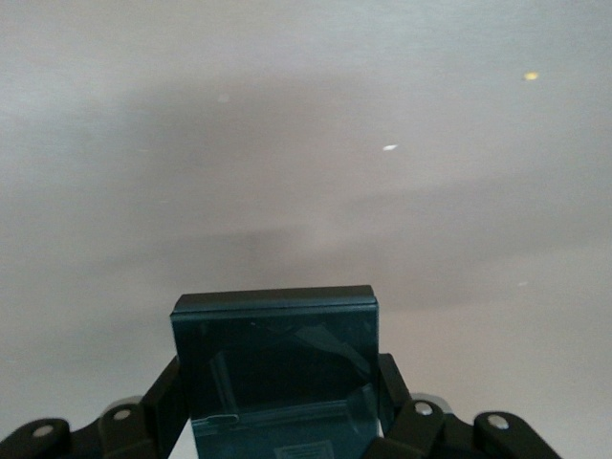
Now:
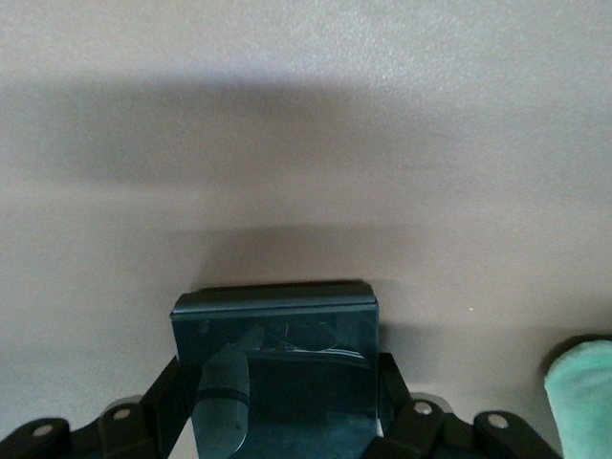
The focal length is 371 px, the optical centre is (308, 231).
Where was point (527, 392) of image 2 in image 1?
out of view
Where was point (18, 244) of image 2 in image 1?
[579, 254]
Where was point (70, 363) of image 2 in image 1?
[587, 316]
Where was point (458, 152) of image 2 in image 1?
out of view
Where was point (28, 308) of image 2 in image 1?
[572, 289]
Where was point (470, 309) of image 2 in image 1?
out of view
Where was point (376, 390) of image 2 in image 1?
on the gripper
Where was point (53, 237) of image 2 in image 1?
[600, 246]
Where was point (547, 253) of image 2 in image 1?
out of view
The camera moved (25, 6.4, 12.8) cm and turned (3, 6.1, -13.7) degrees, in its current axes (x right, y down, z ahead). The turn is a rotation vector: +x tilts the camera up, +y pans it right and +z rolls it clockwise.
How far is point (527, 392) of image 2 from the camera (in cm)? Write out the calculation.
In image 1: out of view, so can't triangulate
Depth by eye ≈ 15.7 cm
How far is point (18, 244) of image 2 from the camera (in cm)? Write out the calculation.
In image 1: (579, 254)
Lens distortion: small
Corrected for the turn = (579, 254) rotated by (-3, -6.1, 13.7) degrees = (511, 327)
Disparity in x = 511 − 18 = 493 px
Pixels from centre = 511 − 308 = 203 px
Depth = (focal length × move right − pixels from centre × move ahead) ÷ disparity = (371 × 25 − 203 × 12.8) ÷ 493 = (9275 − 2598.4) ÷ 493 = 6676.6 ÷ 493 = 13.5 cm
